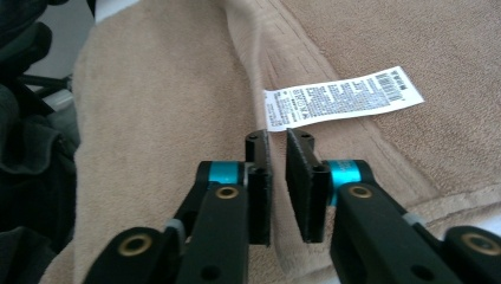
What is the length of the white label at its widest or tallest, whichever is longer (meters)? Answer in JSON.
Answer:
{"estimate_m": 0.103}
